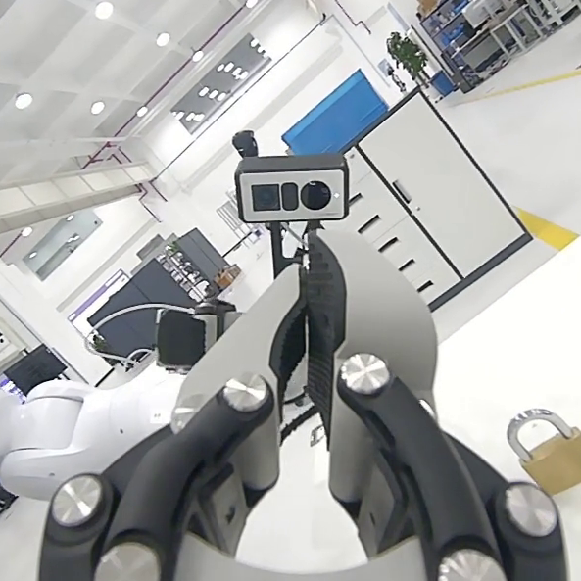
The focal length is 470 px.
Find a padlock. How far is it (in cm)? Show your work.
Location: (554, 454)
Edges: (524, 470), (576, 427)
Size in pixels = √((576 - 524)² + (470 - 427)²) = 67 px
Real size ≈ 4.4 cm
Distance = focal length × real size / size in pixels = 470 × 4.4 / 67 = 30.9 cm
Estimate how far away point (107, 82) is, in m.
5.707
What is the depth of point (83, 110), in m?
5.795
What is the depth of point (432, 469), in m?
0.073
